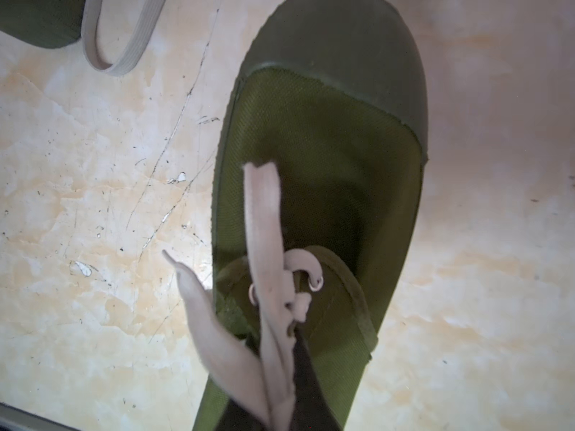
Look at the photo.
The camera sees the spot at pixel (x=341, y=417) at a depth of 123mm.
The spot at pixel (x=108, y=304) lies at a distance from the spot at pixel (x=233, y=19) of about 237mm.
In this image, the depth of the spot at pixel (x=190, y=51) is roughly 170mm.
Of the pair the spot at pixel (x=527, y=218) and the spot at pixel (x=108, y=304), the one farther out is the spot at pixel (x=108, y=304).
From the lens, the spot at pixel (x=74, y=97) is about 181mm away.
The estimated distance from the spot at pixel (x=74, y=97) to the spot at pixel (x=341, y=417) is 273mm.
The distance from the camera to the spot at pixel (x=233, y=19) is 165mm.
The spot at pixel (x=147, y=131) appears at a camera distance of 180mm.
